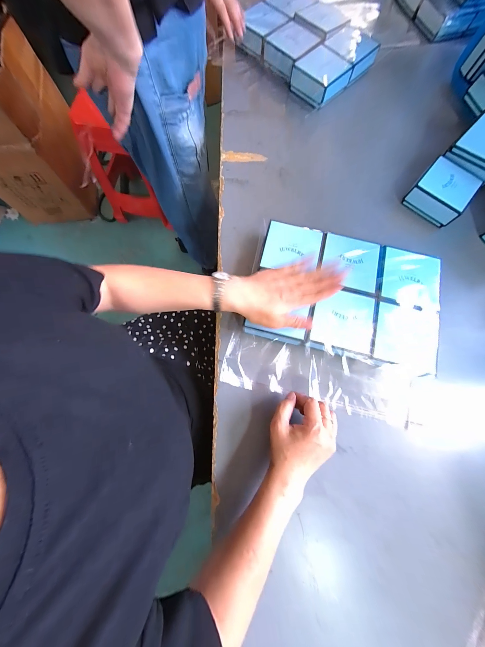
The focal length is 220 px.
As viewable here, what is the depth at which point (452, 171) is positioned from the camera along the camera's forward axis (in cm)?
44.3

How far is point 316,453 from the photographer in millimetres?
276

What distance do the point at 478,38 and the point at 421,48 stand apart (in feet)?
0.531

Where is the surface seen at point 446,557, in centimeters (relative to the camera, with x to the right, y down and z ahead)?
(28.4, 32.6, 31.1)

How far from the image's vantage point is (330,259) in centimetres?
37.4

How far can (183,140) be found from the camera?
512mm

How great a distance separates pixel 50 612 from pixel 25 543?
0.032m

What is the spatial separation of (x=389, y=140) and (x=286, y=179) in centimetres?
25.8

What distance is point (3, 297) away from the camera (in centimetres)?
17.4

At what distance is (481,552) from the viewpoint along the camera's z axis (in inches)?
12.39

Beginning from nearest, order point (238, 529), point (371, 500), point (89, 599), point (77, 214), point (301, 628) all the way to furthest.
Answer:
point (89, 599) < point (238, 529) < point (371, 500) < point (301, 628) < point (77, 214)

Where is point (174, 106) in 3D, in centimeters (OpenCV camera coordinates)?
(-14.0, -44.5, 45.9)

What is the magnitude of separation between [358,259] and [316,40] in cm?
58.8

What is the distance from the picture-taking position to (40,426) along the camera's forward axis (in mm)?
140

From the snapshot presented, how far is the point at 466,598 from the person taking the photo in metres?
0.310

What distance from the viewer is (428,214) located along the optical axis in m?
0.458

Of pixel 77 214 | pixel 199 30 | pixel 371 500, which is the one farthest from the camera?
pixel 77 214

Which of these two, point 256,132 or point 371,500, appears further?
point 256,132

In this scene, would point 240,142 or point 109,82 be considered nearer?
point 109,82

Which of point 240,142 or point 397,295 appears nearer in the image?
point 397,295

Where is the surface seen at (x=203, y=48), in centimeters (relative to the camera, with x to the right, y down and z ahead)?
(-7.9, -56.4, 45.9)

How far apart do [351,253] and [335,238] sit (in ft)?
0.119

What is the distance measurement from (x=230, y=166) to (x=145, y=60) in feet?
0.668
